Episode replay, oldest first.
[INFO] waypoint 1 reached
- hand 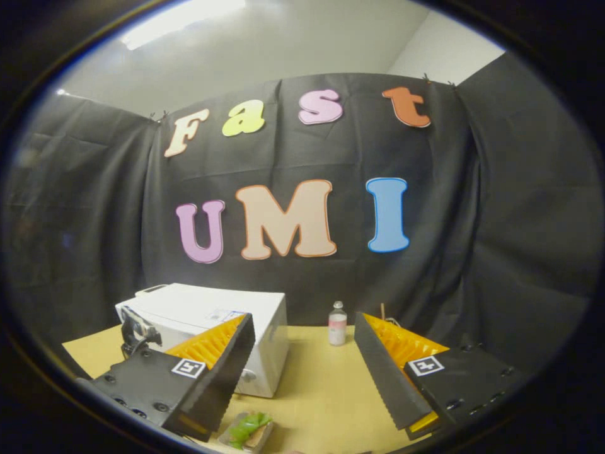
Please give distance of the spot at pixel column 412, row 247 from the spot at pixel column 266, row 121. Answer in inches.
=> 32.4 in
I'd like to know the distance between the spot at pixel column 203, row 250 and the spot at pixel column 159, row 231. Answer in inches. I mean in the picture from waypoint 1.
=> Just about 13.1 in.
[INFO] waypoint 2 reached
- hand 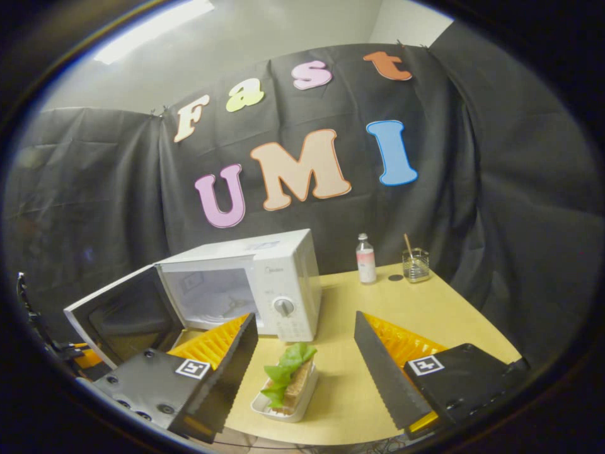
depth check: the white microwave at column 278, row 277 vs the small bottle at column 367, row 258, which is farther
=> The small bottle lies farther out.
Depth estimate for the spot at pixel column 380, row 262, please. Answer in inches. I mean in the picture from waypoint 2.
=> It's 29.8 in away.
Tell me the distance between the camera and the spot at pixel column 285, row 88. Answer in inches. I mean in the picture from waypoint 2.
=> Looks like 28.2 in.
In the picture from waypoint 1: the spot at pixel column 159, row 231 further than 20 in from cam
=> yes
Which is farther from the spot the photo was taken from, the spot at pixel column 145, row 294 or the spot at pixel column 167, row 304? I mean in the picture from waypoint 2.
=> I think the spot at pixel column 167, row 304.
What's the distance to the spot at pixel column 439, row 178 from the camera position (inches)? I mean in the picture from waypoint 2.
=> Close to 24.6 in.
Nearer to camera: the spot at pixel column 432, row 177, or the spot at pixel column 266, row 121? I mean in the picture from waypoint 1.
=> The spot at pixel column 432, row 177 is nearer the lens.
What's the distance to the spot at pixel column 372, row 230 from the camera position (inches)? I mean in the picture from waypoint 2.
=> I'd estimate 29.2 in.
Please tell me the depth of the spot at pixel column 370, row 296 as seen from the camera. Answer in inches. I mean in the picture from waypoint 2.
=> Looks like 21.7 in.
